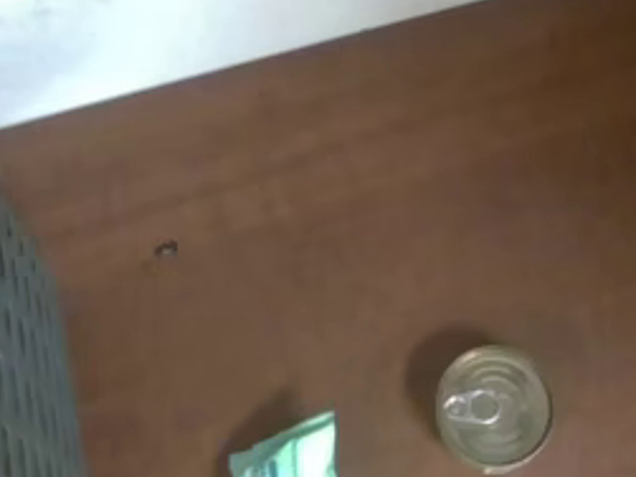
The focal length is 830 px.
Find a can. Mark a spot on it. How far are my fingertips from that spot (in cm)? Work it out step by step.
Where the fingertips would meet: pixel (411, 423), depth ≈ 9.5 cm
Can: pixel (497, 414), depth ≈ 52.1 cm
Ahead = object depth - fingertip depth = 52.1 - 9.5 = 42.6 cm
Right of the fingertips ≈ 5.4 cm
Down from the fingertips ≈ 15.1 cm
Straight-line distance = √(ahead² + right² + down²) = √(42.6² + 5.4² + 15.1²) = 45.5 cm
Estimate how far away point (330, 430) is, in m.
0.499
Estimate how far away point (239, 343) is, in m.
0.573
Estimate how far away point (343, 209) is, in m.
0.628
